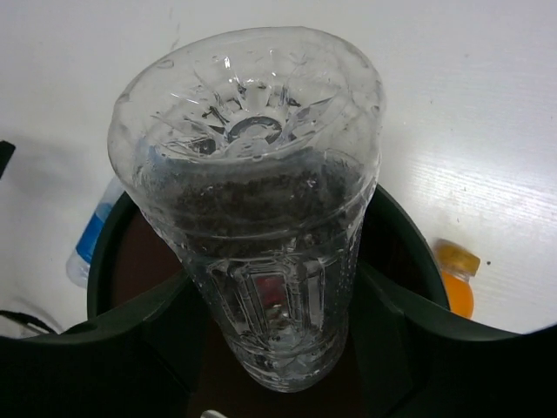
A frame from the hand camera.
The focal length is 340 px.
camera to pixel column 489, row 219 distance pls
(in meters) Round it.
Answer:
0.35
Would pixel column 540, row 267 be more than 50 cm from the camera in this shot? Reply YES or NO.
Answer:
NO
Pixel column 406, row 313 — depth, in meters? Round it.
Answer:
0.08
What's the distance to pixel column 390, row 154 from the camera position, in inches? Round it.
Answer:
15
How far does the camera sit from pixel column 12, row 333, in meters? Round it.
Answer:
0.53
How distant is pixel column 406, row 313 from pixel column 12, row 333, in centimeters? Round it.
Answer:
66
